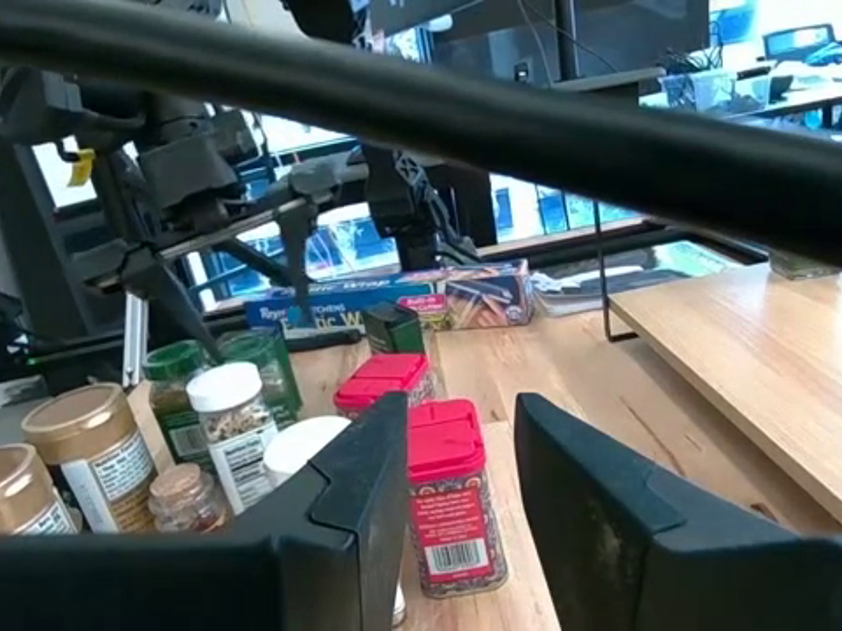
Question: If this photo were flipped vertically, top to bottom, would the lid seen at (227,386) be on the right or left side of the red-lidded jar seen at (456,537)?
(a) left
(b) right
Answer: a

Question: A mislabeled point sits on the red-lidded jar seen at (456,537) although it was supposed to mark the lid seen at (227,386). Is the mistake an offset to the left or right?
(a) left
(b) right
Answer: b

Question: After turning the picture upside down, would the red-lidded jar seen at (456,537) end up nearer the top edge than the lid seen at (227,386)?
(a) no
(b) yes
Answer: b

